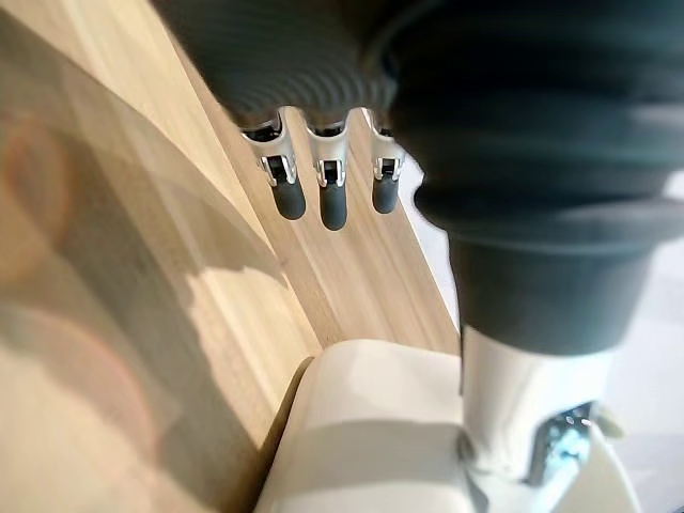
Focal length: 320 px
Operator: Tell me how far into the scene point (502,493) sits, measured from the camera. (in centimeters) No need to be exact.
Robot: about 7cm
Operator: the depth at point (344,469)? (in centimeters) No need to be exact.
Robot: about 7cm
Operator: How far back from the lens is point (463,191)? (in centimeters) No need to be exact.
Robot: about 5cm
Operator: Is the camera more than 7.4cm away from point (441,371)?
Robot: yes
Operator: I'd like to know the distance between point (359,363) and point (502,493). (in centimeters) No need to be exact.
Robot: about 5cm
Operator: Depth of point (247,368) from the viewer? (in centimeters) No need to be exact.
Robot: about 8cm
